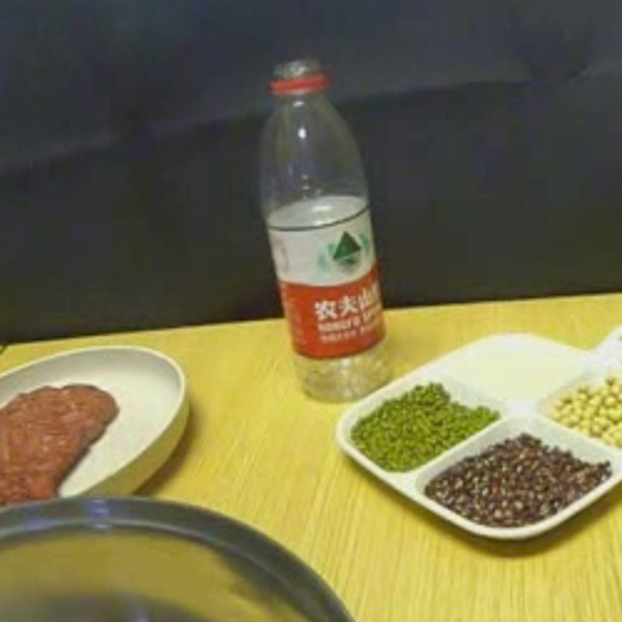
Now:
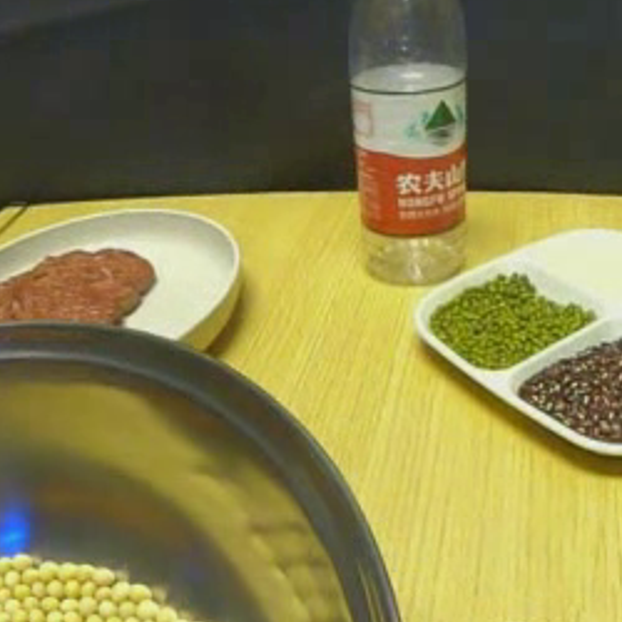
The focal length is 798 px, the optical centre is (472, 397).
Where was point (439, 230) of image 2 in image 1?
[361, 349]
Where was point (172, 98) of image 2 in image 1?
[123, 236]
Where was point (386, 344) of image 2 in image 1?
[316, 456]
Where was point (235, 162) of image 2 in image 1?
[181, 298]
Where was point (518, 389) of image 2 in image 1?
[424, 487]
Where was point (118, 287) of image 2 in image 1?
[82, 418]
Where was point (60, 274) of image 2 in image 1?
[32, 409]
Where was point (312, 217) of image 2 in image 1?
[254, 344]
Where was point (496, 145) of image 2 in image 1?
[412, 263]
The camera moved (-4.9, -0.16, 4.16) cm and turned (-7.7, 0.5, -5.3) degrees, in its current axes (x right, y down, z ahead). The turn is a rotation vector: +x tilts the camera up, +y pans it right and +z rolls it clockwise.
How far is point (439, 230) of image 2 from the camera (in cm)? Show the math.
Same point in image 1: (361, 349)
Lens distortion: too large to triangulate
Depth ~ 43.5 cm
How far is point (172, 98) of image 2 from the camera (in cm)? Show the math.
Same point in image 1: (123, 236)
Lens distortion: too large to triangulate
Depth ~ 52.3 cm
